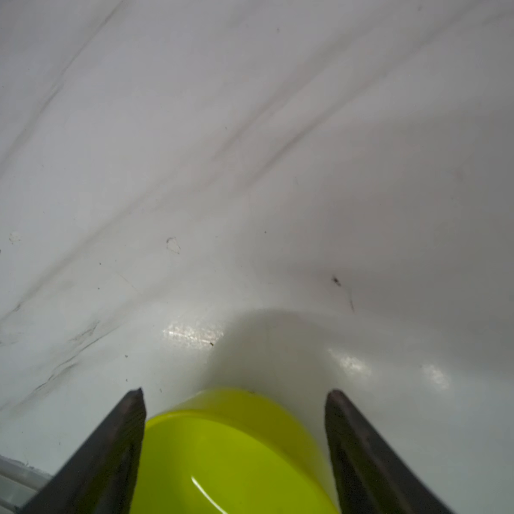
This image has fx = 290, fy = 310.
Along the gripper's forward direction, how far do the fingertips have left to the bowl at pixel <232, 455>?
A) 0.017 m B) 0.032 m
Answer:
B
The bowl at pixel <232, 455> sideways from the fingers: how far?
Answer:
0.001 m left.
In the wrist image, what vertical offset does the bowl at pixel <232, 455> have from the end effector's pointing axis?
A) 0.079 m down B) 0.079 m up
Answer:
A
